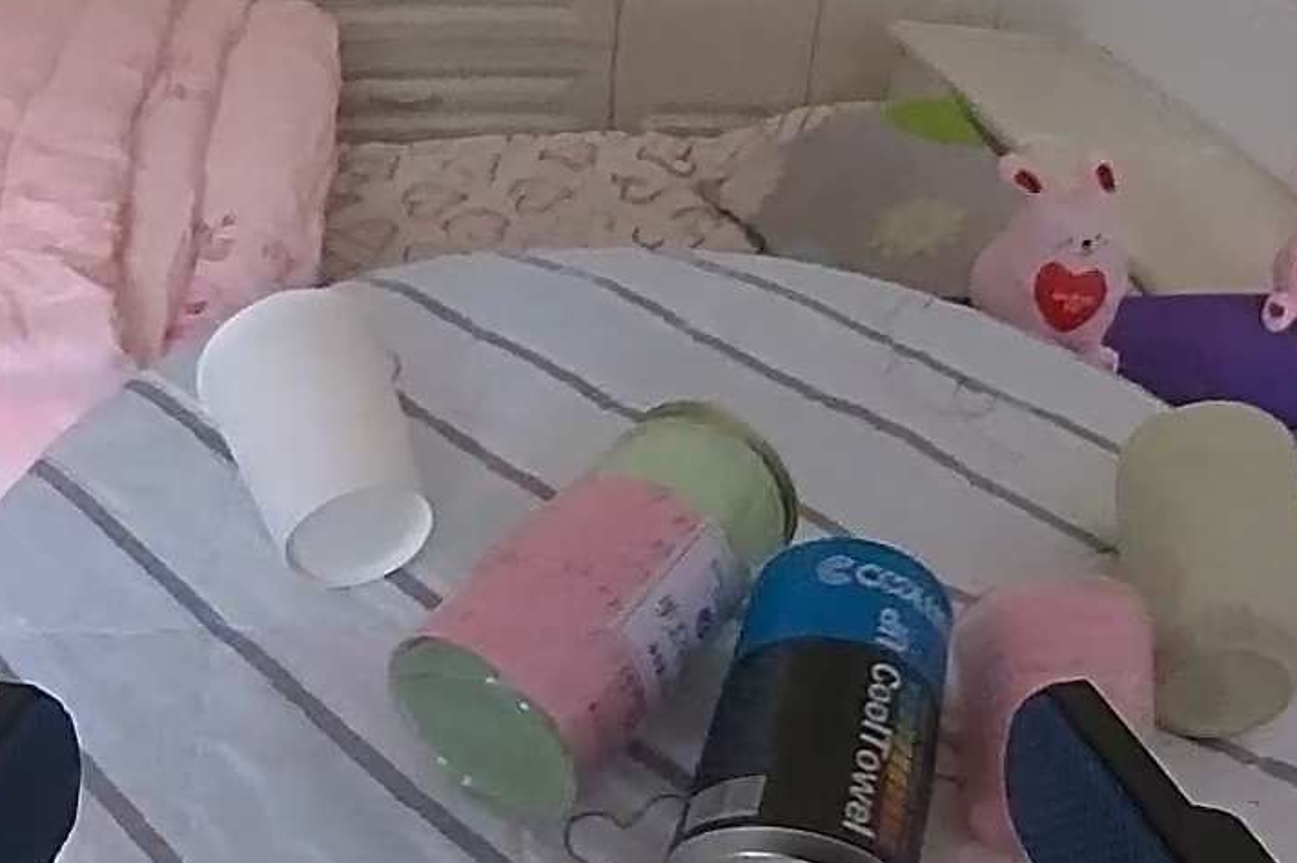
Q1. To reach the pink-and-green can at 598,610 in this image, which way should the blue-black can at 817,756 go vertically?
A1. Up

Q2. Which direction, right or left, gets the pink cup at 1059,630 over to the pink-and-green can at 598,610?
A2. Left

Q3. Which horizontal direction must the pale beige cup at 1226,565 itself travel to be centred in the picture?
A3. Left

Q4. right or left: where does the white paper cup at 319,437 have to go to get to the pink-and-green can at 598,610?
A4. Right

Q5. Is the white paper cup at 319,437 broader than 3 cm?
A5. Yes

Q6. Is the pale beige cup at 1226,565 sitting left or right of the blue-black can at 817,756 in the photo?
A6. Right

